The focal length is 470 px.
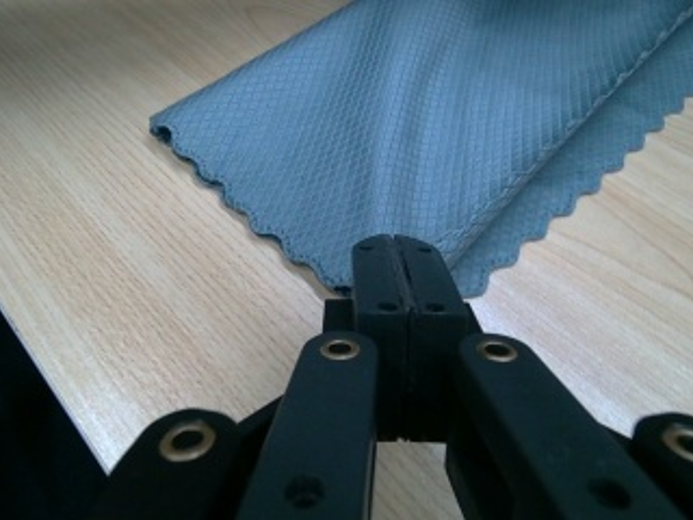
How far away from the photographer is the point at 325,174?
0.468 ft

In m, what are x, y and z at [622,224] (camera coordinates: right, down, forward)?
(0.081, -0.010, 0.136)

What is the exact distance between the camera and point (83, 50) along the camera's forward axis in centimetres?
19.0

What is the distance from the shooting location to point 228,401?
0.11 meters

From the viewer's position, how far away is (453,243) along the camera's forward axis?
0.396ft

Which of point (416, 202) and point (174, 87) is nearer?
point (416, 202)

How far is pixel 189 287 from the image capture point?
129 millimetres

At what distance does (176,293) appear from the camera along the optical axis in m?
0.13

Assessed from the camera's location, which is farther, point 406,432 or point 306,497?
point 406,432

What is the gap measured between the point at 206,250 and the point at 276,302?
0.03 m

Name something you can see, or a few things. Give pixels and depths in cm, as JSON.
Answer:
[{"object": "cloth", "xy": [436, 120], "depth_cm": 16.2}]

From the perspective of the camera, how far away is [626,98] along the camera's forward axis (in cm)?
16.7

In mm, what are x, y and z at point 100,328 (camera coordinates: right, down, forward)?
(-64, 18, 123)

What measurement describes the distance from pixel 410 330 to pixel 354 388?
0.71 inches

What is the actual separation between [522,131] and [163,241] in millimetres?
121

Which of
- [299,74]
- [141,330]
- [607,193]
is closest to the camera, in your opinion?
[141,330]

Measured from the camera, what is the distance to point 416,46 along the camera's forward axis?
0.586 feet
